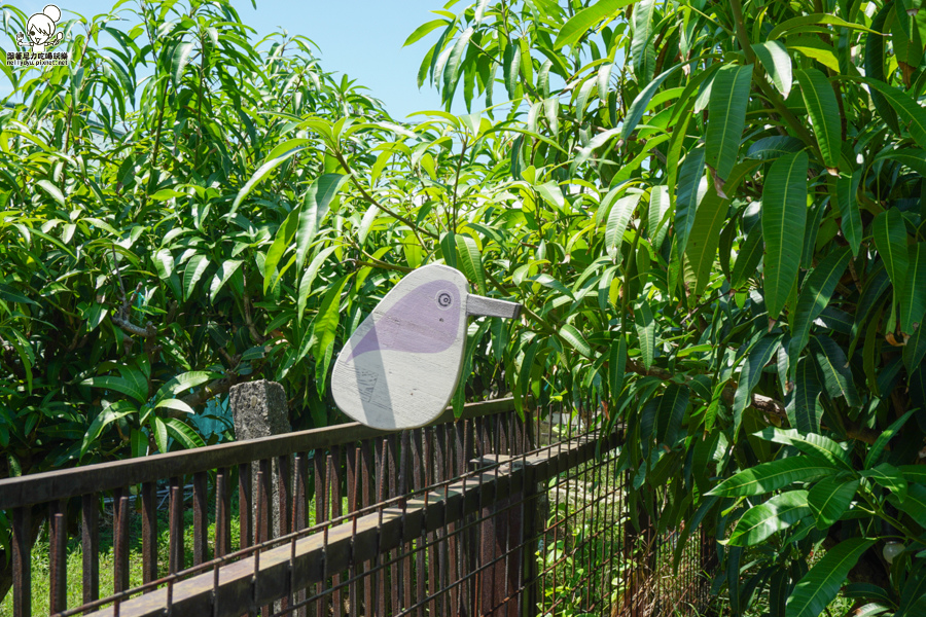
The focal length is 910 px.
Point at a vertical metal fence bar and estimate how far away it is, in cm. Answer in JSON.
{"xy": [90, 546], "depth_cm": 189.2}
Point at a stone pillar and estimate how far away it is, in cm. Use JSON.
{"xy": [256, 425], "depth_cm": 254.4}
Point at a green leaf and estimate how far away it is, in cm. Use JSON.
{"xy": [783, 226], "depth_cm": 155.4}
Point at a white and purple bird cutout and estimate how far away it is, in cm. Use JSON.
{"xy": [410, 351], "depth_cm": 166.3}
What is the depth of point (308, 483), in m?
2.322
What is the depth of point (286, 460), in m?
2.258
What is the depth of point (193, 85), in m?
3.345
